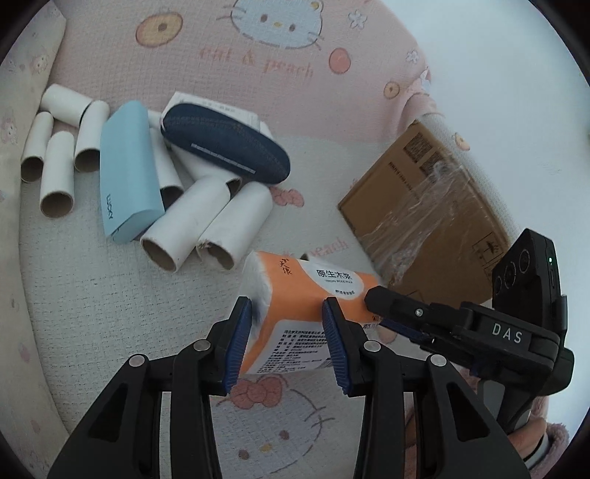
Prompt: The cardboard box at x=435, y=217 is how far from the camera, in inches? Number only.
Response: 9.4

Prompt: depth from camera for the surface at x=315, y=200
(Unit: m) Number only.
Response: 0.344

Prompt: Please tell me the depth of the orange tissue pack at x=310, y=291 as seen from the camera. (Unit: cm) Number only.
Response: 12.3

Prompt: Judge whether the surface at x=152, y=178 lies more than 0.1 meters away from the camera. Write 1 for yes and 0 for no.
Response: 1

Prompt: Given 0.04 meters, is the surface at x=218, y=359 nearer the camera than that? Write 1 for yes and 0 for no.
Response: 0

